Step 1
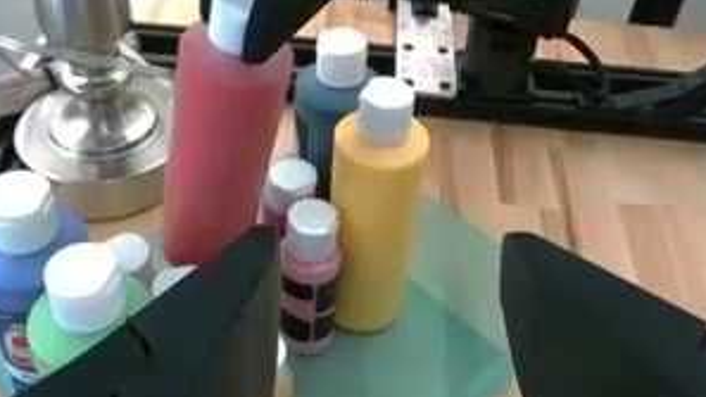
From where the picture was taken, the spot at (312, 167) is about 43.2 cm away.
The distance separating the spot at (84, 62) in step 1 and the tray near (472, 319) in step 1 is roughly 29.6 cm.
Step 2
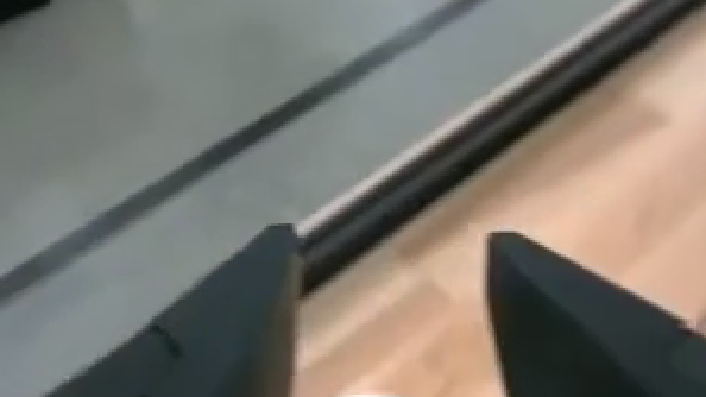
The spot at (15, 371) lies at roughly 146.7 cm from the camera.
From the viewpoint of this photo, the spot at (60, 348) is 149.1 cm away.
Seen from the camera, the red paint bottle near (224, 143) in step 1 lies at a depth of 34.3 cm.
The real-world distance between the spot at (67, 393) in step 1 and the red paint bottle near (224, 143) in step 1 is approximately 28.5 cm.
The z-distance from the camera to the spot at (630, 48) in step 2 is 46.5 cm.
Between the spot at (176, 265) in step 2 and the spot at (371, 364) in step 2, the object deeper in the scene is the spot at (176, 265) in step 2.
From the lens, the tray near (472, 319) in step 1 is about 49.2 cm away.
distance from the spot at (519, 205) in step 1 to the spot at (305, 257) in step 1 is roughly 22.0 cm
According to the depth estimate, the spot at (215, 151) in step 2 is 182.7 cm from the camera.
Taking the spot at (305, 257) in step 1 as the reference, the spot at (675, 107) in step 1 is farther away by 21.1 cm.
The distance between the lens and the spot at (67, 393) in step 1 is 6.3 cm.
